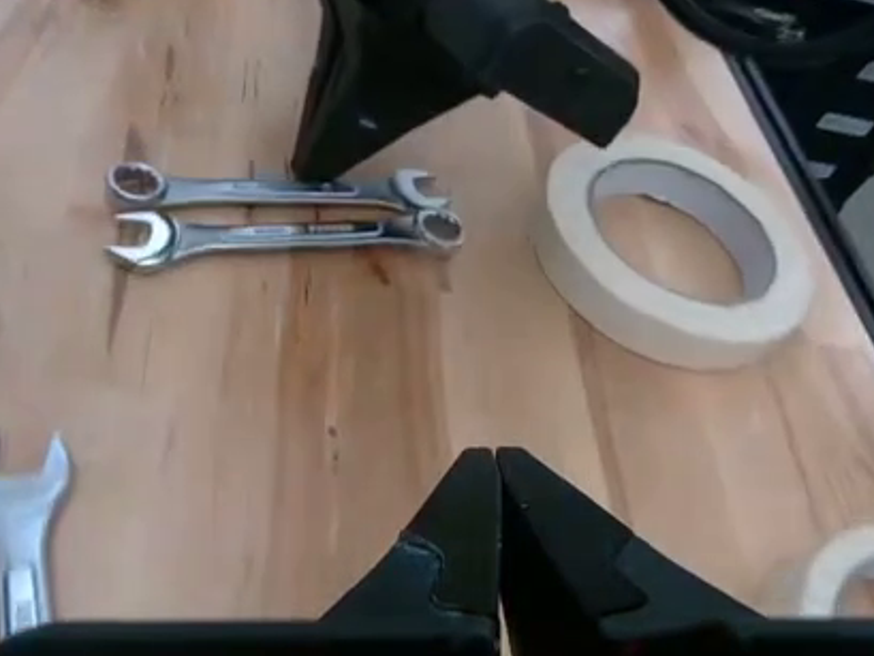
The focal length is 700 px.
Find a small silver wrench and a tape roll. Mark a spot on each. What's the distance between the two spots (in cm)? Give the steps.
Small silver wrench: pixel (144, 189), depth ≈ 23.9 cm
Tape roll: pixel (691, 334), depth ≈ 24.0 cm
Offset across the image ≈ 19.6 cm
Depth offset = 24.0 - 23.9 = 0.1 cm
Straight-line distance = sqrt(offset across the image^2 + depth offset^2) = sqrt(19.6^2 + 0.1^2) = 19.6 cm
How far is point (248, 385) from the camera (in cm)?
20.6
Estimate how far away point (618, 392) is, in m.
0.239
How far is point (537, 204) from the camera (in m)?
0.280
